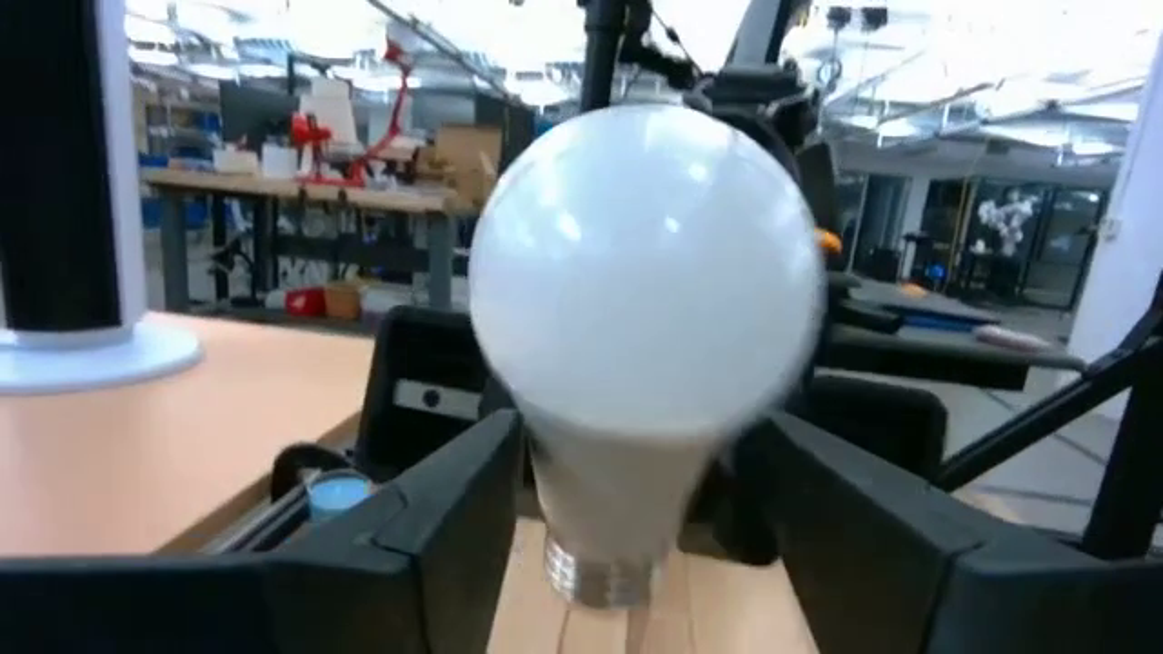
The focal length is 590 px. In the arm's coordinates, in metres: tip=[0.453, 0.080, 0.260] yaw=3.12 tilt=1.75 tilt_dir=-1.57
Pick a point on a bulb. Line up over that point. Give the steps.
Bulb: pixel (635, 289)
Going straight down, the gripper lands at: (624, 569)
Offset right in the picture ≈ -0.005 m
Offset up in the picture ≈ -0.025 m, ignoring height (the point only appears above the landing spot because of the viewpoint)
Picture right, in the arm's axes = (cos(yaw), sin(yaw)) = (cos(3.12), sin(3.12)) = (-1.000, 0.022)
Picture up, in the arm's axes = (-sin(yaw), cos(yaw)) = (-0.022, -1.000)
Move = offset right · picture right + offset up · picture up = -0.005 · (-1.000, 0.022) + (-0.025) · (-0.022, -1.000) = (0.006, 0.025) m
New position = tip + move = (0.453, 0.080) + (0.006, 0.025) = (0.459, 0.105) m
Length of the move = √(0.006² + 0.025²) = 0.026 m
Lined up already (within 0.02 m)? 0.026 ≥ 0.02, so no
